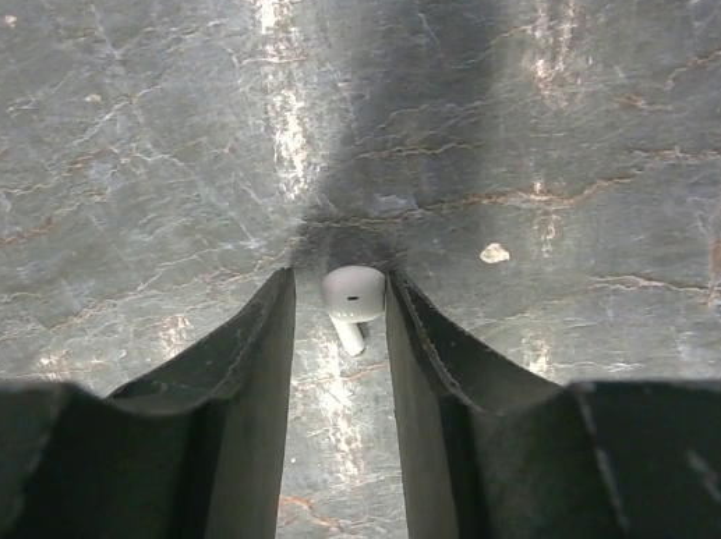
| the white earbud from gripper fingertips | 0.4 centimeters |
